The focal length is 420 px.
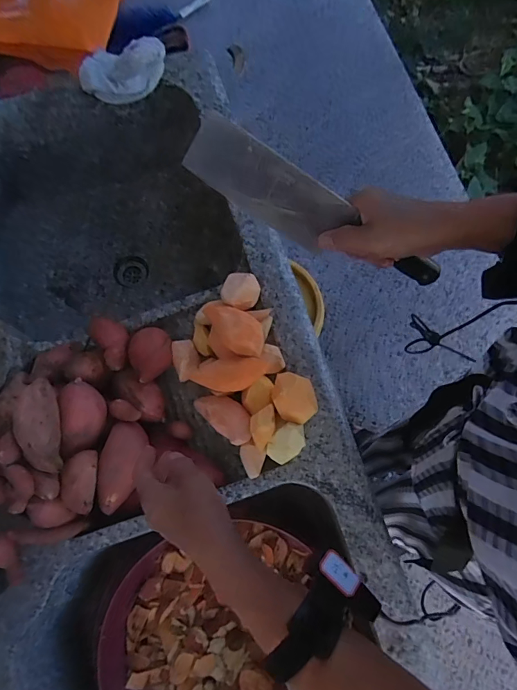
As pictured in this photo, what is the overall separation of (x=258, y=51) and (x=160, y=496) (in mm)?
1827

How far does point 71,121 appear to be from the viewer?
81.6cm

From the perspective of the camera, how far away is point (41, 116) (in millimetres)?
807

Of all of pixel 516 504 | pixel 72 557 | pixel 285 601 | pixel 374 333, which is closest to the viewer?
pixel 516 504

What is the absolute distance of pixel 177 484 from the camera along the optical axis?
382mm

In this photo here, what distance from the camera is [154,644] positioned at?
609 mm

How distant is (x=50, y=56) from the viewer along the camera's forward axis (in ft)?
3.128

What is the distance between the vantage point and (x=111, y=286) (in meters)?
0.902

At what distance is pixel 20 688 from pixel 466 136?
6.957 ft

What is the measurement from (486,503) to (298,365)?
1.137ft

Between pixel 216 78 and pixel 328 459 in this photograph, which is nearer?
pixel 328 459

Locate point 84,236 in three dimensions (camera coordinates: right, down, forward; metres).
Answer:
(-0.360, -0.216, 0.954)

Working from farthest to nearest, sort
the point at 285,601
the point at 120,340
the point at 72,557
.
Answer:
the point at 120,340
the point at 72,557
the point at 285,601

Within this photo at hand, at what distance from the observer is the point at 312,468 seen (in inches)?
21.77

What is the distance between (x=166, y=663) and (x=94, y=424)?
1.252ft

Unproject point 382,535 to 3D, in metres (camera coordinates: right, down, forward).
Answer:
(0.165, 0.254, 0.519)

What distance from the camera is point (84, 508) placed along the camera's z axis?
0.521 metres

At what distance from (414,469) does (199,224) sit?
67.1 cm

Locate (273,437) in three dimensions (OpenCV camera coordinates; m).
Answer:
(0.022, 0.127, 0.545)

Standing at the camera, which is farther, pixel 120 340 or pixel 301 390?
pixel 120 340

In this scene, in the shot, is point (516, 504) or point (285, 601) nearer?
point (516, 504)

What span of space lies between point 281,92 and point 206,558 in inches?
69.35

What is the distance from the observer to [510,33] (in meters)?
2.023
